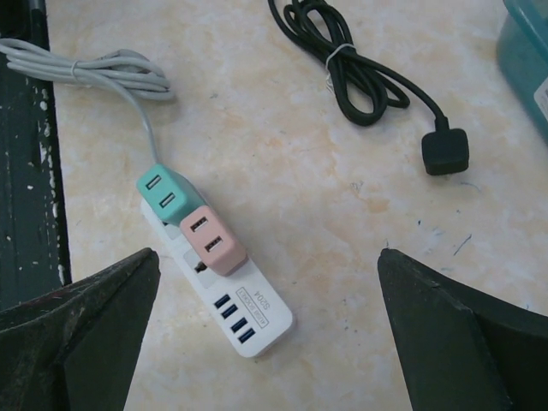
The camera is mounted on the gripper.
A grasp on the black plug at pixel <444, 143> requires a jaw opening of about three centimetres.
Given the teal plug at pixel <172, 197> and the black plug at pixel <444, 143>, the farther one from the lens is the black plug.
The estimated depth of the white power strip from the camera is twenty-seven centimetres.
